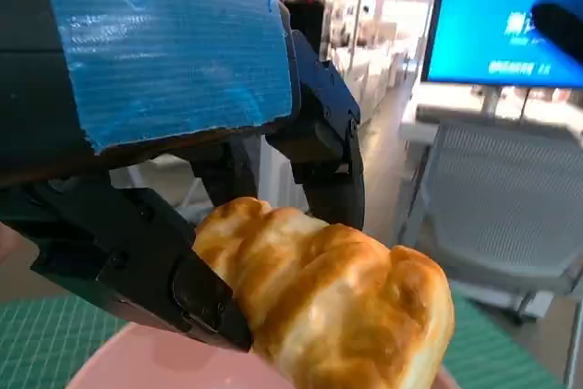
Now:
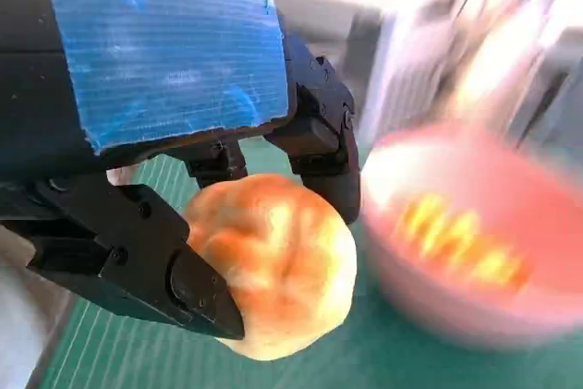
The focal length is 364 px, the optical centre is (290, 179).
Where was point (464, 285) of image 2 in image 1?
out of view
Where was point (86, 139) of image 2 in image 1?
on the gripper
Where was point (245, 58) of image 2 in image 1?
moved
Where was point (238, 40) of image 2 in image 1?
moved
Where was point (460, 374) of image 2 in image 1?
out of view
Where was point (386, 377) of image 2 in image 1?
out of view
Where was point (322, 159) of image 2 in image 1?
moved
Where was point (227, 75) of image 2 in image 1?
moved
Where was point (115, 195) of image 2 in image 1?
on the gripper
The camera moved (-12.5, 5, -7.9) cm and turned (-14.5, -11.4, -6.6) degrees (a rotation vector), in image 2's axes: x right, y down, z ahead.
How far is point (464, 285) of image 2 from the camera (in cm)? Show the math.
In image 1: out of view, so can't triangulate
Depth by eye: about 20.5 cm
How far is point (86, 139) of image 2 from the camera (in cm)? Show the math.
In image 1: it moves with the camera, so can't triangulate
Depth by eye: about 5.3 cm
